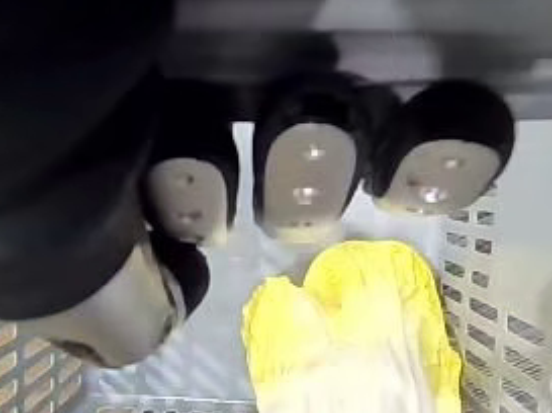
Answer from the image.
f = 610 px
- camera depth of the point at column 267, row 144: 8.0 centimeters.
- the point at column 79, row 231/the point at column 154, row 322 farther from lens: The point at column 154, row 322.
- spatial distance the point at column 154, row 322 to the point at column 451, row 67: 5.9 centimeters.
- the point at column 451, row 67 camera range: 7.4 centimeters.
- farther from lens, the point at column 366, row 11 or the point at column 310, row 219: The point at column 310, row 219.
- the point at column 174, row 43 distance from viewpoint: 6.7 centimeters.
